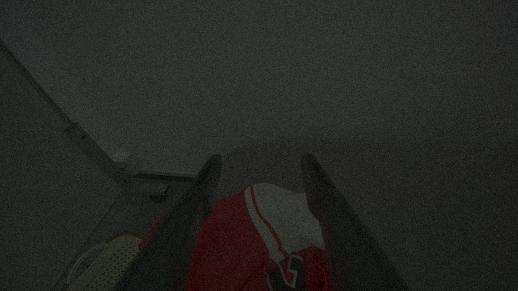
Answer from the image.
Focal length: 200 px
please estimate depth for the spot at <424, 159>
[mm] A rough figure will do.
Its depth is about 305 mm.
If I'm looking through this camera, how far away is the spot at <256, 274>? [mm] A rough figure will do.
Roughly 160 mm.
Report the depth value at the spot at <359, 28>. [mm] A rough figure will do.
The spot at <359, 28> sits about 344 mm away.
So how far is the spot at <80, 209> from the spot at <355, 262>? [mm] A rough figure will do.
My estimate is 804 mm.
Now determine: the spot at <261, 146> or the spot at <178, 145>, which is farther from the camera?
The spot at <178, 145>, I'd say.
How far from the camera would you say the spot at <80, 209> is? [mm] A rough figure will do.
Maybe 588 mm.
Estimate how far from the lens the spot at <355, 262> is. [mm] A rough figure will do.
The depth is 62 mm.
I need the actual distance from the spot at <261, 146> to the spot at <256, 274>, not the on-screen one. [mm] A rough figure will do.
The distance is about 274 mm.
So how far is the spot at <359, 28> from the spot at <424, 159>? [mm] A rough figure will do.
About 254 mm, straight-line.
